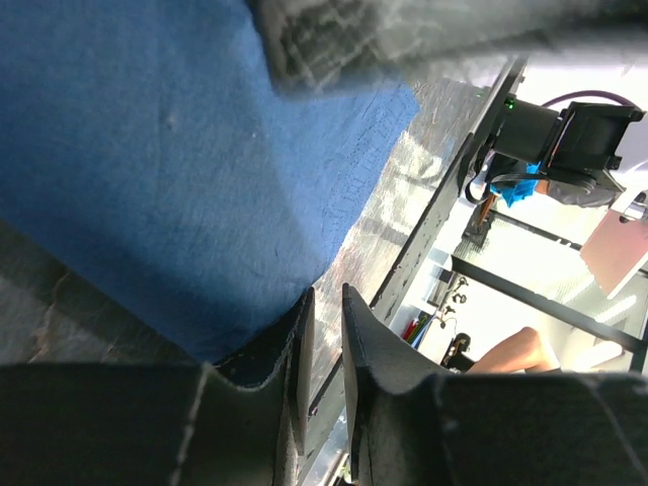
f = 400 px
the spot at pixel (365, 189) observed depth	167 mm.
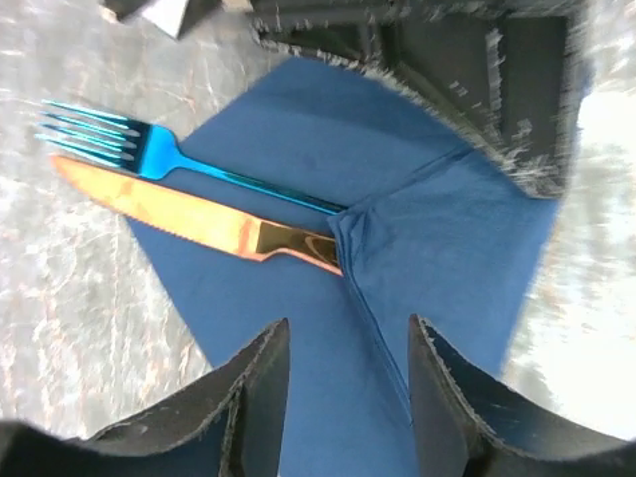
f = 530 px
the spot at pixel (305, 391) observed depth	232 mm.
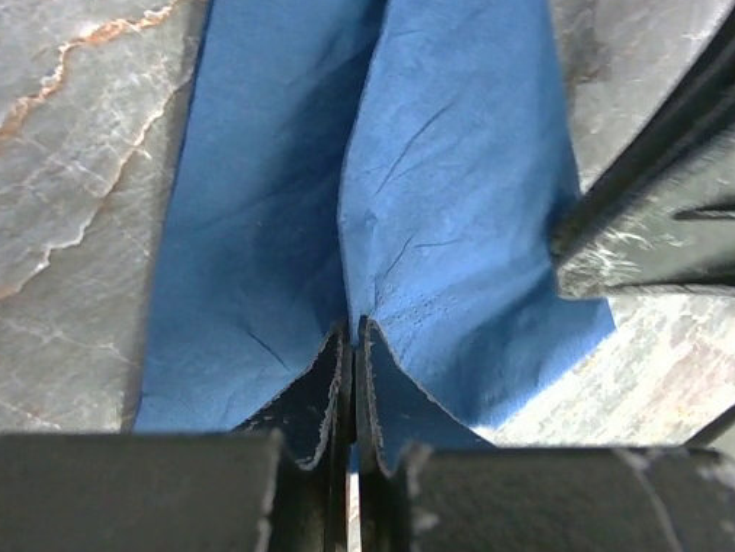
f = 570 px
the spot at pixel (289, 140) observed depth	128 mm.
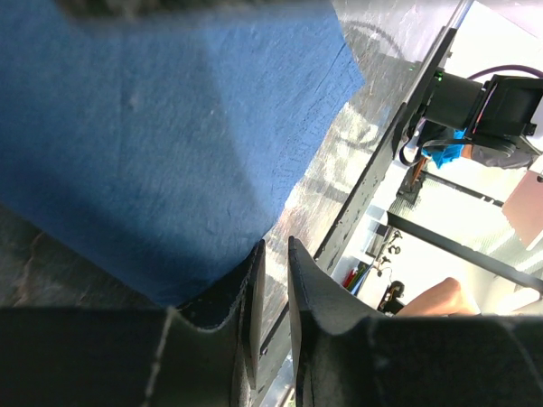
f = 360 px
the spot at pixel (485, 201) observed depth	3233 mm.
